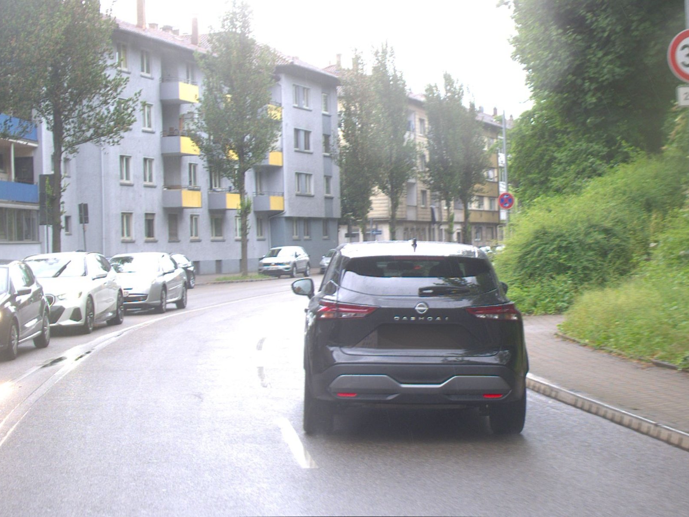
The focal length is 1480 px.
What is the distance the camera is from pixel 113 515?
340 inches

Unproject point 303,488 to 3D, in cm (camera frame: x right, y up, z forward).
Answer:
(-27, -150, 970)

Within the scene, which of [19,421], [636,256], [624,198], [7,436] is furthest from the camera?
[624,198]

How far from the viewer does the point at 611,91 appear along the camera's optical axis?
4192cm

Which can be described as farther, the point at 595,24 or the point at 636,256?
the point at 595,24

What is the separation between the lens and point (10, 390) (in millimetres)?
16697

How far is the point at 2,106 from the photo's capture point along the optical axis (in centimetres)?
4154

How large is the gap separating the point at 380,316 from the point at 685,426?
287 cm

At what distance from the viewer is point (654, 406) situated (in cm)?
1345

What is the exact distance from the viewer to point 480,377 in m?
11.1

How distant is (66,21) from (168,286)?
36.0 feet

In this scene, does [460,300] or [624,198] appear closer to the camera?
[460,300]

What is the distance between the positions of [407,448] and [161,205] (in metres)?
62.8

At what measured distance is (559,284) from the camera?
1152 inches

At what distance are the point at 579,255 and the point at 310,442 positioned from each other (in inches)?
732

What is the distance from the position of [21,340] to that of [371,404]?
11071 mm

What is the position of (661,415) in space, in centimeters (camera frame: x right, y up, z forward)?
(275, -135, 1276)

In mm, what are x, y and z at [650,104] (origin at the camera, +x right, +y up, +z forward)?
(8872, 4412, 42662)

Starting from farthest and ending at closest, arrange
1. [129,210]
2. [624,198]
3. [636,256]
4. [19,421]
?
[129,210]
[624,198]
[636,256]
[19,421]

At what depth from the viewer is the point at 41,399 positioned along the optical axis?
15.6m

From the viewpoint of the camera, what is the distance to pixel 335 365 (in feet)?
36.5

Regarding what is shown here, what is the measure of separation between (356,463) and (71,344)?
46.6 feet

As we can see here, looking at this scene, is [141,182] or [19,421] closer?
[19,421]
